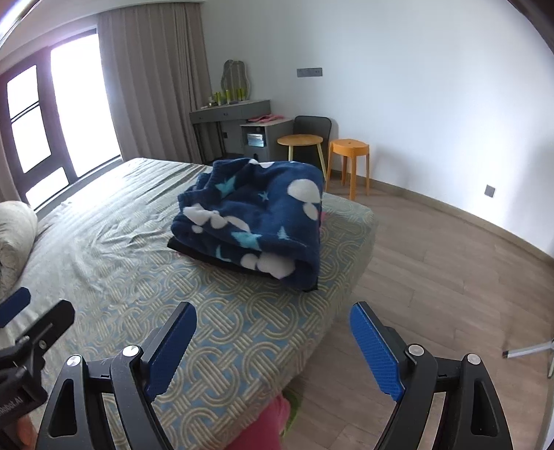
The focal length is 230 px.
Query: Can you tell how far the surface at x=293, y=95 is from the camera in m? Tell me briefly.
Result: Maybe 1.85 metres.
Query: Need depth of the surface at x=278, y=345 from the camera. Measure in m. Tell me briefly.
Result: Roughly 0.27 metres.
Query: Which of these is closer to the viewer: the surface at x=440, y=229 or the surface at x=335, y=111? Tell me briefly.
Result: The surface at x=440, y=229 is nearer the lens.
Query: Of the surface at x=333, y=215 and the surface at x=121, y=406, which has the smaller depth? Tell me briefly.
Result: The surface at x=121, y=406 is closest.
